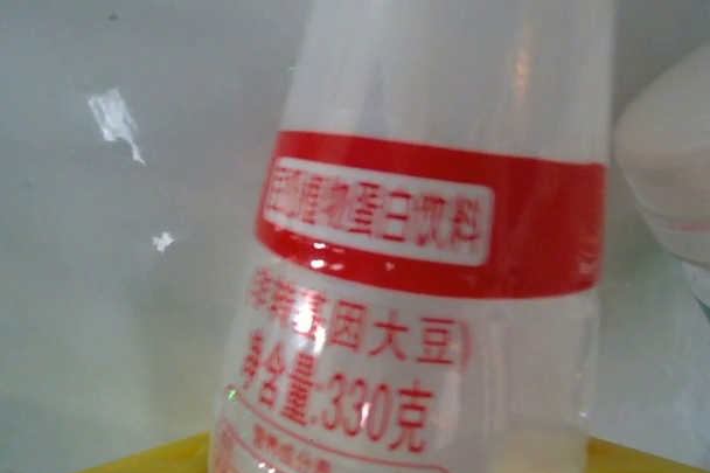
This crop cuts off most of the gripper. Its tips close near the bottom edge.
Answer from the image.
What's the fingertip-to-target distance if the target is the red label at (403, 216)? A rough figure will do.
~5 centimetres

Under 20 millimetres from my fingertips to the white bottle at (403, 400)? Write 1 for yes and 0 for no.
0

